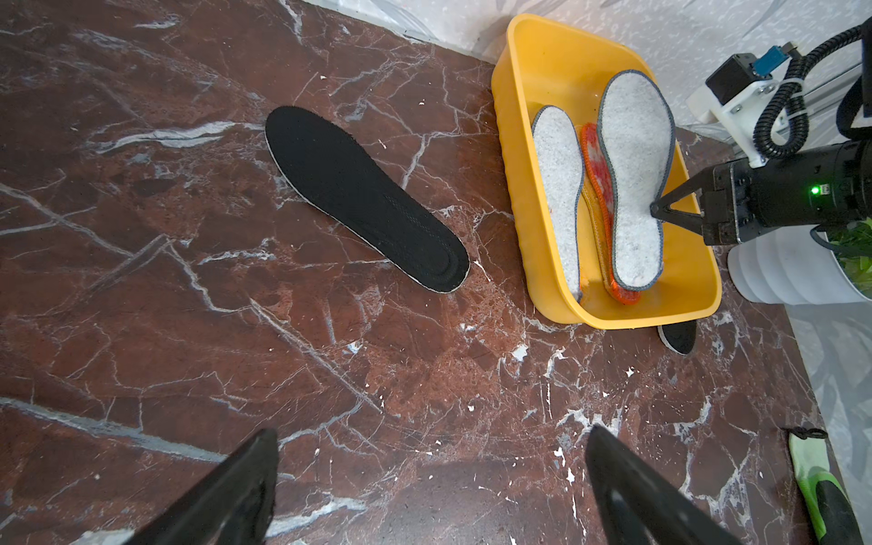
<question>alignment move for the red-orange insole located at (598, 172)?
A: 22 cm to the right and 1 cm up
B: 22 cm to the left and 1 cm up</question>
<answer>A</answer>
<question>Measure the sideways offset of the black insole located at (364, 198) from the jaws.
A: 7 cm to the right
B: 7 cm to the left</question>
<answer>B</answer>
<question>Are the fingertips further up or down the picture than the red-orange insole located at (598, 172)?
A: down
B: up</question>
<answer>A</answer>
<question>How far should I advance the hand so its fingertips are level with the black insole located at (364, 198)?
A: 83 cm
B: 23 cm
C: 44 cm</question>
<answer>B</answer>
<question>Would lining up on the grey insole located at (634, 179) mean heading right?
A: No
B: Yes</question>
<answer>B</answer>
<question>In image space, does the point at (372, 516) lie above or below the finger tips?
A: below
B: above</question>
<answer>A</answer>
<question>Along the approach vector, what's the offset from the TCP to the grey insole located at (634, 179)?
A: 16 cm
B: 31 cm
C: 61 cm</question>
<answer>B</answer>
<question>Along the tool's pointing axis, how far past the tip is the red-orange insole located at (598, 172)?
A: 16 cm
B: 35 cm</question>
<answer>B</answer>
